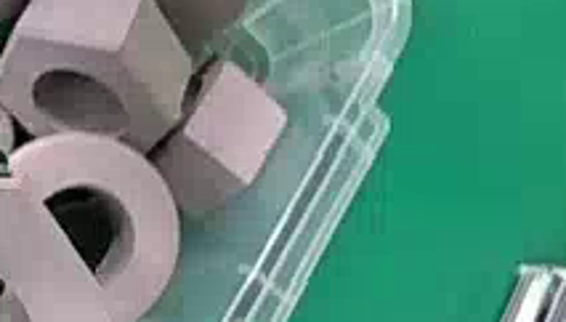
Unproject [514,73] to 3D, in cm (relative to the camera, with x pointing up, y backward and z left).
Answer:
(8.3, -58.3, -22.1)

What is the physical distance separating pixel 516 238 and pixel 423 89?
17.3cm

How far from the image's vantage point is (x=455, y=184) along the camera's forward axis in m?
0.531

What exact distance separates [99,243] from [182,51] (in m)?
0.116

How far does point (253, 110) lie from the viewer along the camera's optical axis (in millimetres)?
331

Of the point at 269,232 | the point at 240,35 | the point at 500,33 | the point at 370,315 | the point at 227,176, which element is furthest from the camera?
the point at 500,33

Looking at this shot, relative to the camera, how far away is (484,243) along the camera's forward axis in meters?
0.542

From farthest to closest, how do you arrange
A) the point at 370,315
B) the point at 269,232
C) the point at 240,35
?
the point at 370,315
the point at 240,35
the point at 269,232

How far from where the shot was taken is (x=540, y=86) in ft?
1.970

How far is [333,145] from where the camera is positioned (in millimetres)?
298

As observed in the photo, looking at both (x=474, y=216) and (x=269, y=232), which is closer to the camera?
(x=269, y=232)

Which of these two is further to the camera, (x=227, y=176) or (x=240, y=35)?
(x=240, y=35)

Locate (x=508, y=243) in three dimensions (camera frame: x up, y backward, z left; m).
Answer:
(-0.079, -0.556, -0.213)

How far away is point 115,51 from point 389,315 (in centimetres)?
32.7

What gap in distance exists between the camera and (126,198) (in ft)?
0.892

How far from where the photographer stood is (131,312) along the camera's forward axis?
268 mm

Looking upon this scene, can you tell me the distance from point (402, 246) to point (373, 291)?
4.9cm

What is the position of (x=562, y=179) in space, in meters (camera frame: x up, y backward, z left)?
(-0.020, -0.602, -0.280)

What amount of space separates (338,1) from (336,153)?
102 millimetres

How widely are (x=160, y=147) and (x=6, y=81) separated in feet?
0.283

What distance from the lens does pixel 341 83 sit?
1.066ft

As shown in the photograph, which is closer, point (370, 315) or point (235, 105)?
point (235, 105)

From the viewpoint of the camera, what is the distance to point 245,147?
32.6 cm
